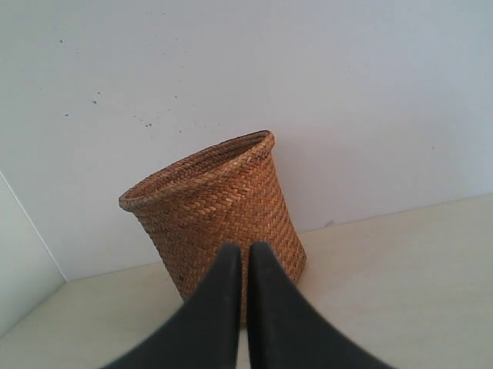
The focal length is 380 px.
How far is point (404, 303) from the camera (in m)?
0.481
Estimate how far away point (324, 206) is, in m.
0.748
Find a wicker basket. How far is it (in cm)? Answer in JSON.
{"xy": [218, 196], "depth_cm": 50.0}
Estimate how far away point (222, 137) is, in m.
0.755
